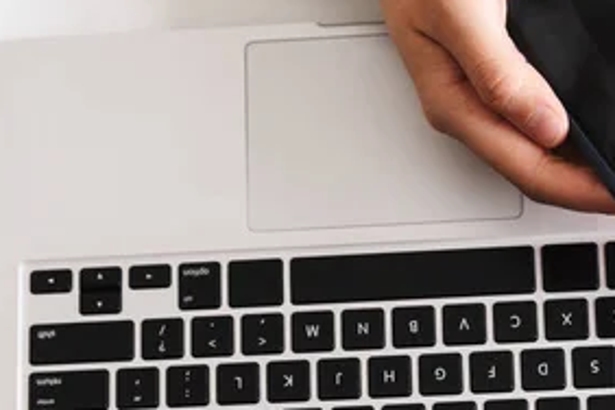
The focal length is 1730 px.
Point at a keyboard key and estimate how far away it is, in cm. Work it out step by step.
Pixel: (413, 275)
Edge pixels: (293, 282), (533, 269)
Span in the image = √((533 - 293)² + (282 - 269)²) = 240 px
True span ≈ 8.7 cm
Distance = focal length × true span / span in the image = 1730 × 8.7 / 240 = 62.7 cm
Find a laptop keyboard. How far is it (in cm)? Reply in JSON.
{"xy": [393, 398], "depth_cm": 62.1}
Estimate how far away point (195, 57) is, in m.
0.656
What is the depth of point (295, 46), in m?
0.651
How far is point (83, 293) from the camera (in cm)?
64.0
